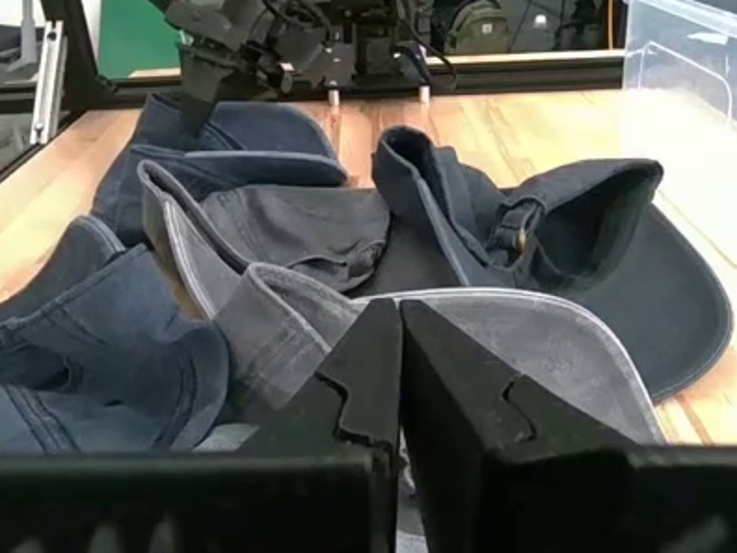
Along the tool's pointing axis, how far past the tip is the fabric near (95, 377)?
(A) 3.5 cm
(B) 7.1 cm
(C) 14.2 cm
(D) 1.8 cm
(C)
which way in the cam pic up or down so the jaws face the fabric near (95, 377)
(A) up
(B) down
(B)
Where does the fabric near (95, 377) sit laterally compared with the fingertips?
(A) right: 12.9 cm
(B) left: 12.9 cm
(B)
